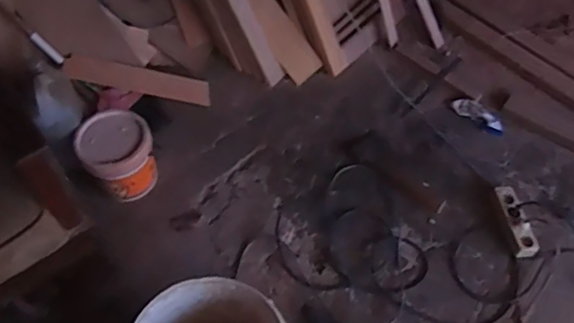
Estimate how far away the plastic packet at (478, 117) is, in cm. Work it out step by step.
Opposite edges: (450, 102), (503, 131)
Real size ≈ 18.5 cm
Size in the image = √((503 - 450)² + (131 - 102)²) = 60 px
Focal length ≈ 560 px
Distance from the camera = focal length × real size / size in the image = 560 × 18.5 / 60 = 172.7 cm
